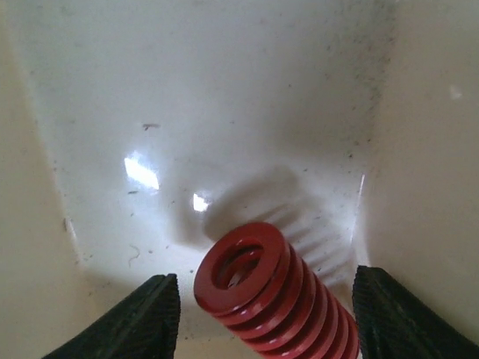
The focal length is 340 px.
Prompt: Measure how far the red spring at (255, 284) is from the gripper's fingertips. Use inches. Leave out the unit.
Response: 0.4

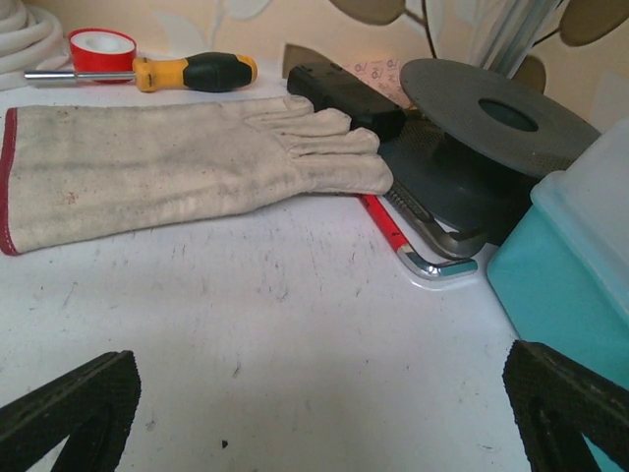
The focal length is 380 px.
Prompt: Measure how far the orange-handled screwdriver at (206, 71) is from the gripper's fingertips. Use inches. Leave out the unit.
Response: 12.0

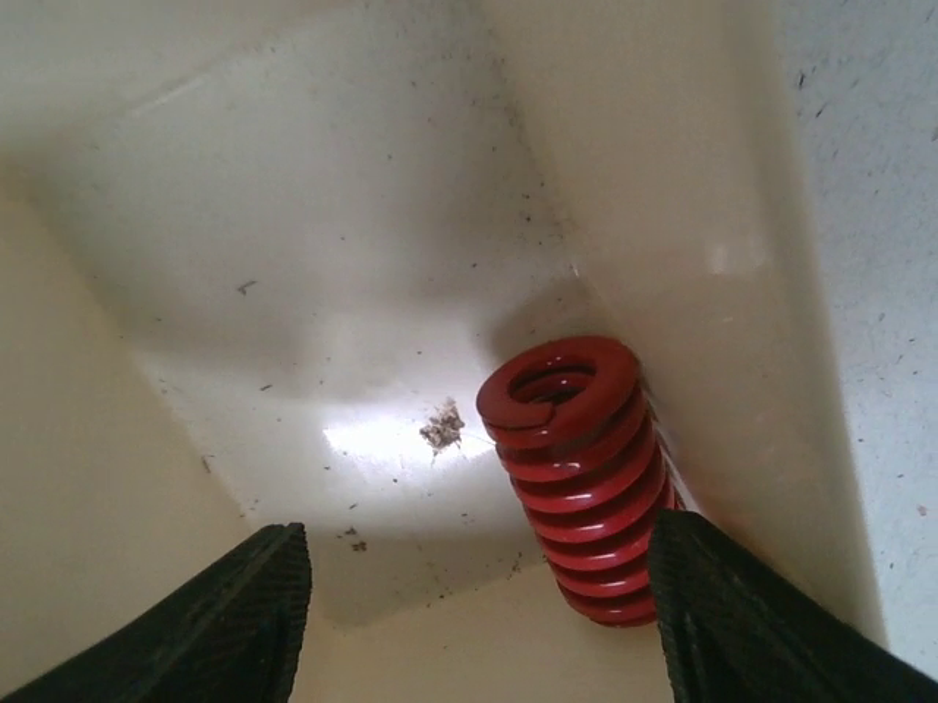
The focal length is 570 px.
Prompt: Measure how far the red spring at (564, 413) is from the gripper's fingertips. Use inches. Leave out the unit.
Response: 1.1

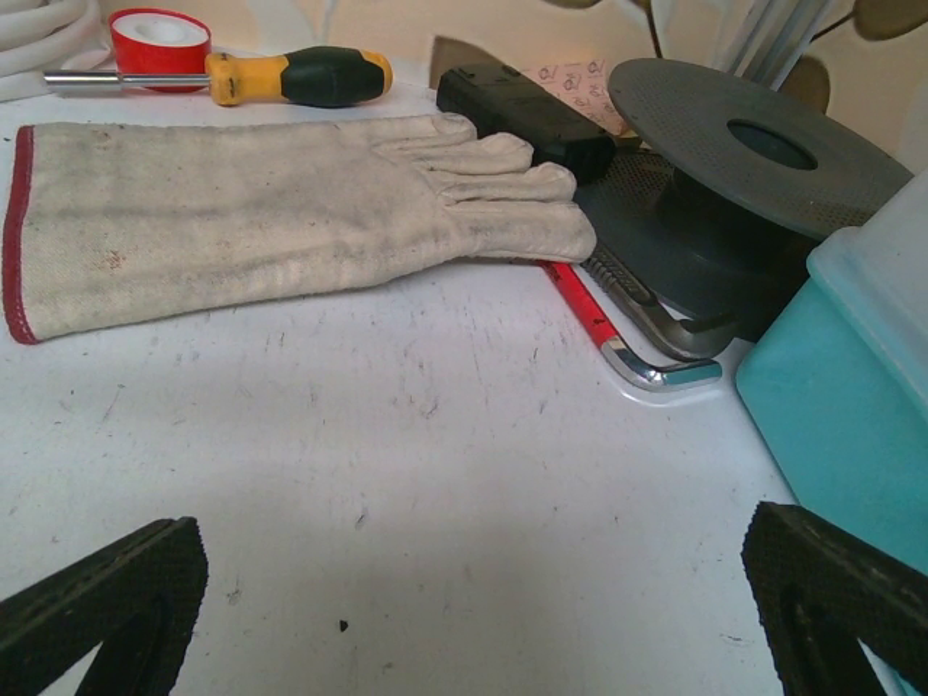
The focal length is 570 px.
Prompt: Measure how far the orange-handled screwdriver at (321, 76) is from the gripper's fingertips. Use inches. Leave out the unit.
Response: 12.0

